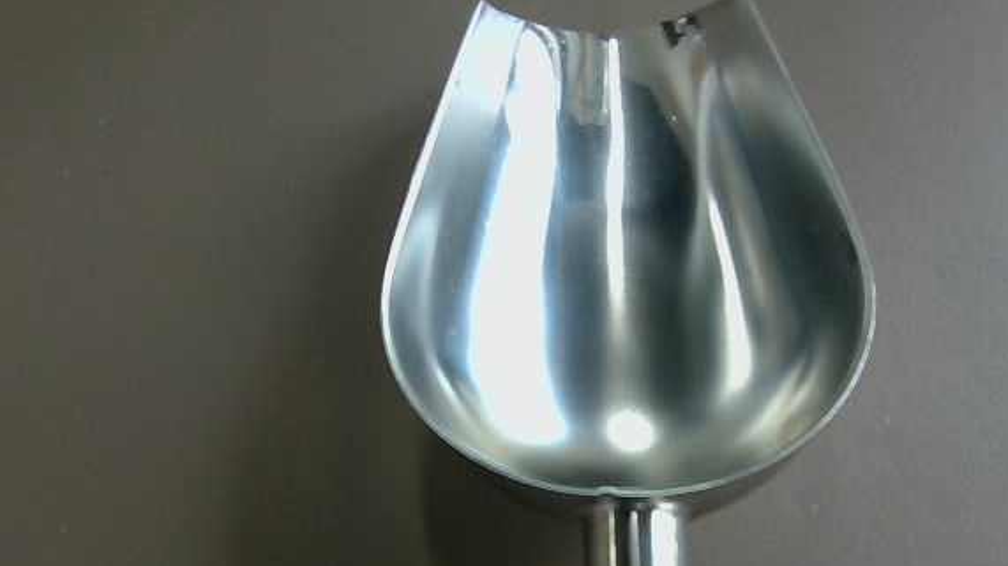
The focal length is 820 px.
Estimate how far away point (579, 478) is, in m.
0.15
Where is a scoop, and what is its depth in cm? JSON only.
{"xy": [629, 293], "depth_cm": 17.7}
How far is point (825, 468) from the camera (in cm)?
19.0
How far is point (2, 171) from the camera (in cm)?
22.1
